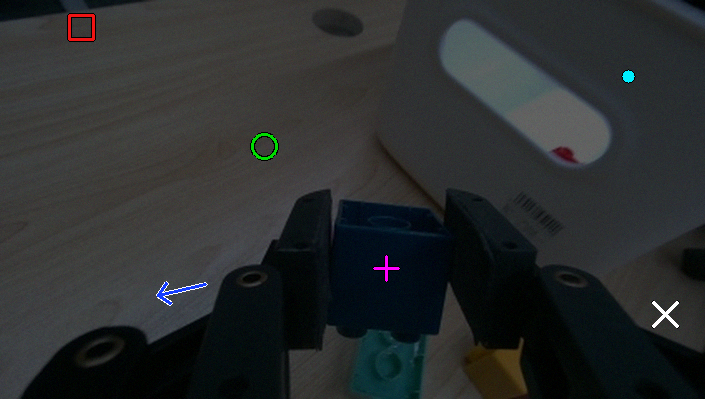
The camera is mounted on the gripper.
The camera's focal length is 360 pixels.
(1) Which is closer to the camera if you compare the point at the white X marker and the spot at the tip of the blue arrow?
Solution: the spot at the tip of the blue arrow
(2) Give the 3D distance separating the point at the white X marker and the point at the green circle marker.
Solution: approximately 27.5 centimeters
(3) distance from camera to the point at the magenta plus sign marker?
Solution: approximately 8.7 centimeters
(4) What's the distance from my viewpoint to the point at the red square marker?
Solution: approximately 26.7 centimeters
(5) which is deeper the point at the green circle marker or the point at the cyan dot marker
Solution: the point at the green circle marker
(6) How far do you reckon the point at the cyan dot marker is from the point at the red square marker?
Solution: approximately 34.1 centimeters
